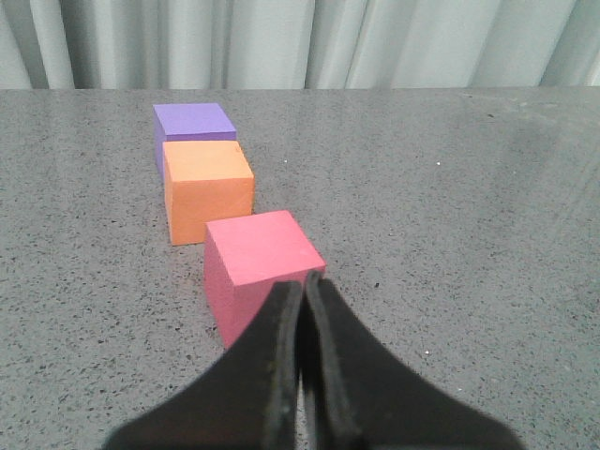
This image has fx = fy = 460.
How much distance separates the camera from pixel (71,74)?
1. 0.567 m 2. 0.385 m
1
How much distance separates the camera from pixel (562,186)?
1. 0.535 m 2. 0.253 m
1
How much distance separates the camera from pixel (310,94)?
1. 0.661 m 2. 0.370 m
1
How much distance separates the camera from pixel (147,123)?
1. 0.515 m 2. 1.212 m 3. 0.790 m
1
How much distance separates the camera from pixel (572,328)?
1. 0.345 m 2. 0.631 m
1
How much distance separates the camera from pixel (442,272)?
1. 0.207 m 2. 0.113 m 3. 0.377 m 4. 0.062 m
3
